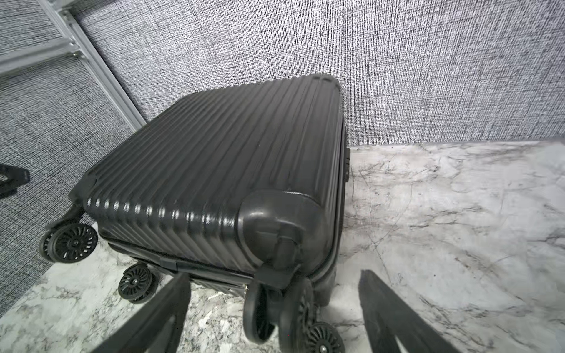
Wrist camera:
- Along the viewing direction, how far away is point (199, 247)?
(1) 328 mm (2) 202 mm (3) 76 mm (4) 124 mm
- 2
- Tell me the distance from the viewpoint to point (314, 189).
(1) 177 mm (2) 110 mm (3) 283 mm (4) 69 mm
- 1
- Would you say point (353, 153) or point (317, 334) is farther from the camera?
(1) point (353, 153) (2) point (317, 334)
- 1
